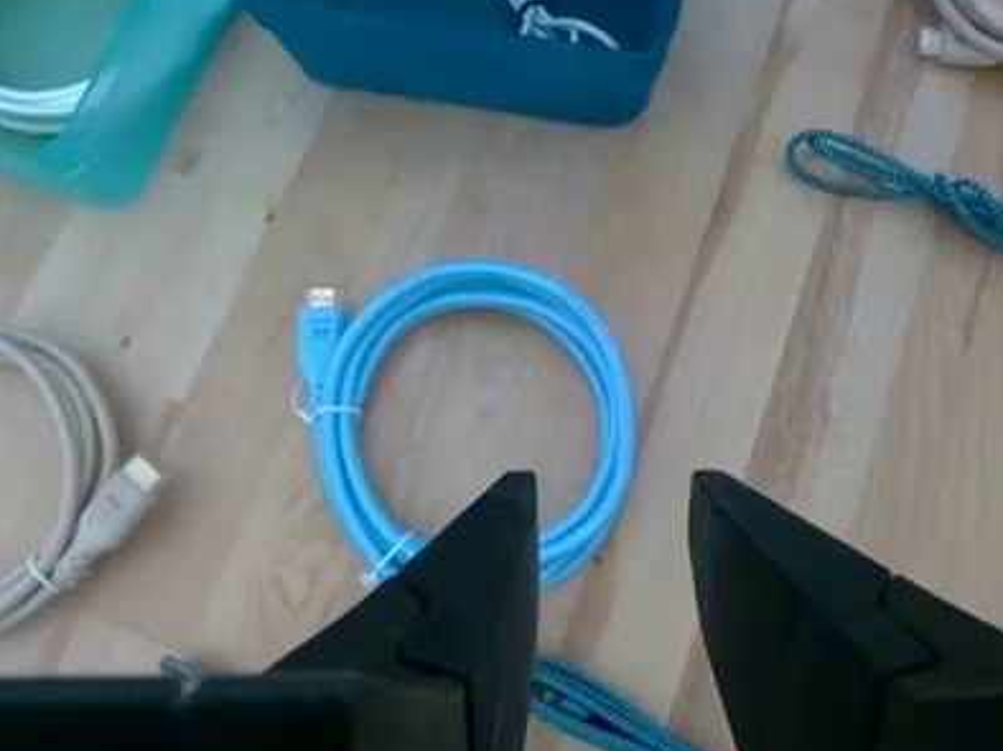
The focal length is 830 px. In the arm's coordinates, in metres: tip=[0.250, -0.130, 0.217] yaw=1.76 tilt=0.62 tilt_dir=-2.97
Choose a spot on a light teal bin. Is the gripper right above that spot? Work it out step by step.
Light teal bin: pixel (72, 19)
Going straight down, the gripper lands at: (554, 554)
Gap right in the image ~ -0.242 m
Gap up in the image ~ 0.262 m
Image right, in the arm's axes = (cos(yaw), sin(yaw)) = (cos(1.76), sin(1.76)) = (-0.188, 0.982)
Image up, in the arm's axes = (-sin(yaw), cos(yaw)) = (-0.982, -0.188)
Move = gap right * image right + gap up * image up = -0.242 * (-0.188, 0.982) + 0.262 * (-0.982, -0.188) = (-0.212, -0.287) m
New position = tip + move = (0.250, -0.130) + (-0.212, -0.287) = (0.038, -0.417) m
Length of the move = sqrt((-0.212)**2 + (-0.287)**2) = 0.357 m
Lined up (within 0.02 m)? 0.357 >= 0.02, so no
